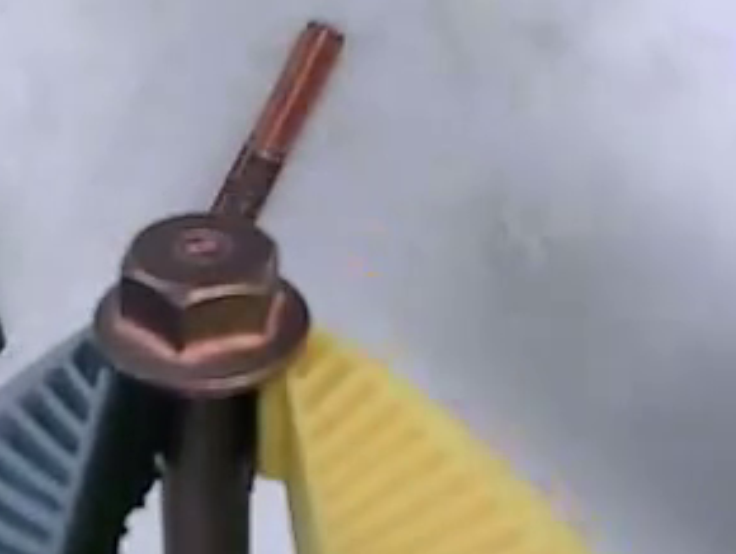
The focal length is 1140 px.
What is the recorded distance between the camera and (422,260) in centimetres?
25.3

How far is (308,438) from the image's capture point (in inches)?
4.31

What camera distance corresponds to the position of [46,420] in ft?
0.349

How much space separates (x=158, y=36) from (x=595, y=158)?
0.097 m

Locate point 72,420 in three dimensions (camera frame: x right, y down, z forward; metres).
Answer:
(-0.028, 0.013, 0.107)

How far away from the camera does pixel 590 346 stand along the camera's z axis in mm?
260

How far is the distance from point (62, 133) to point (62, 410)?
0.145 metres

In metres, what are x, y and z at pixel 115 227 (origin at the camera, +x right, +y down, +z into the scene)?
(-0.055, -0.011, 0.248)

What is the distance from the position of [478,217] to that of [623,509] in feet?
0.248

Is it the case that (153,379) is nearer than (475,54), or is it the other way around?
(153,379)

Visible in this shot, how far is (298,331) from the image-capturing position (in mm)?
119

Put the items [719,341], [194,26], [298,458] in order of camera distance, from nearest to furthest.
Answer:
1. [298,458]
2. [194,26]
3. [719,341]

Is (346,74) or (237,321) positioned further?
(346,74)

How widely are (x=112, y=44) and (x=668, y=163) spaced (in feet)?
0.397

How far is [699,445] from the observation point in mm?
268

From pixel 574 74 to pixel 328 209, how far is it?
59mm

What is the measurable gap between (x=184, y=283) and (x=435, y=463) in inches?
1.16

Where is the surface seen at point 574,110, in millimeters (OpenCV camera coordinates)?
(44, -35, 245)

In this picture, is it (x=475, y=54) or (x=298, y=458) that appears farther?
(x=475, y=54)

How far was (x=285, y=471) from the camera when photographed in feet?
0.381

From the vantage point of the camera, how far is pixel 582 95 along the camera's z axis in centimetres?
24.4

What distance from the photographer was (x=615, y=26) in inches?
9.47

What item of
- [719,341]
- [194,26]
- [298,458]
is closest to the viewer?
[298,458]
